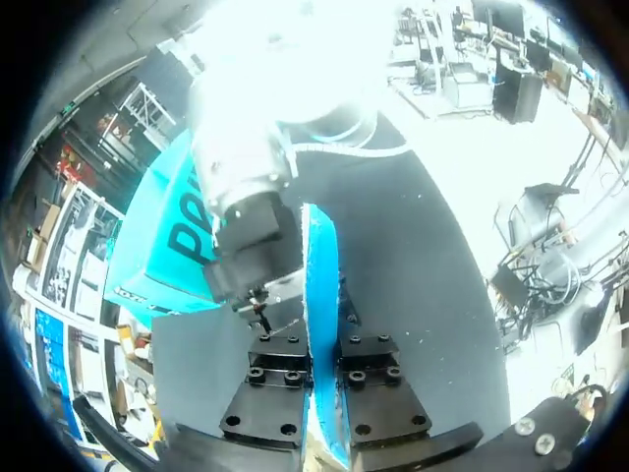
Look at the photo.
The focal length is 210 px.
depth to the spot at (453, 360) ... 16.9 cm
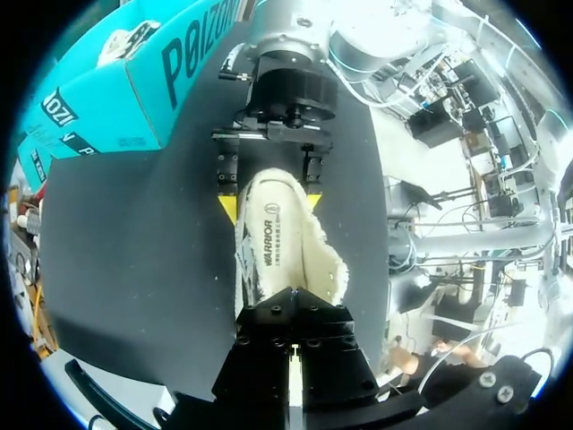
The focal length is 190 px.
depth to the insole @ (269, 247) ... 20.2 cm
